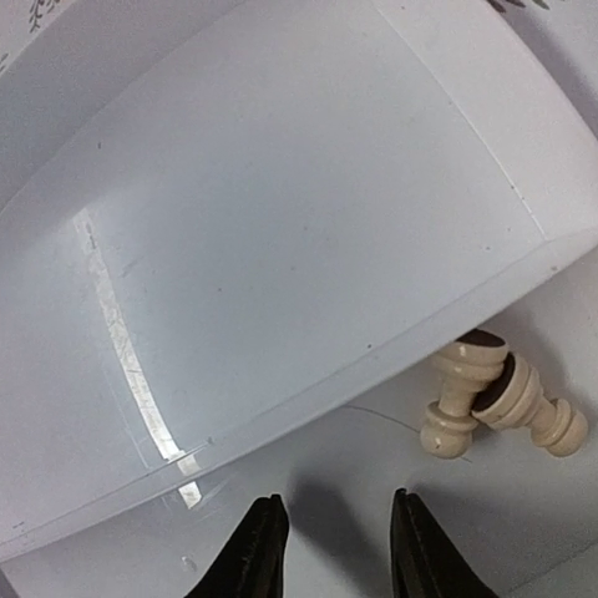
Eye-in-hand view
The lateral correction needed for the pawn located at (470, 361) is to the right.
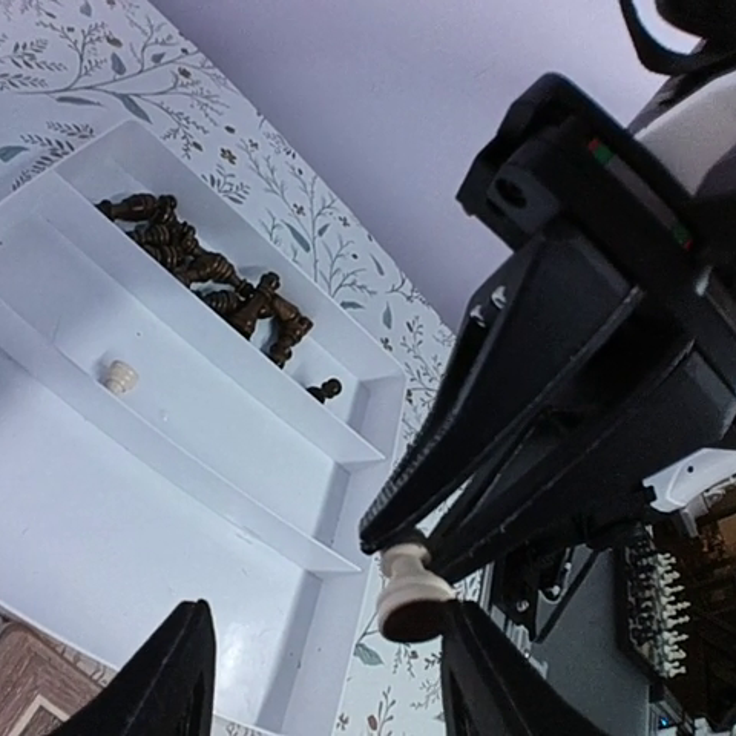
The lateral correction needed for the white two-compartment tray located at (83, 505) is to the left.
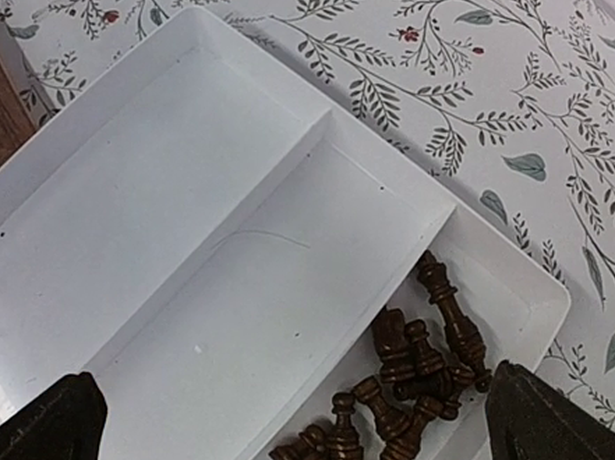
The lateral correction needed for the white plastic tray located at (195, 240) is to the left.
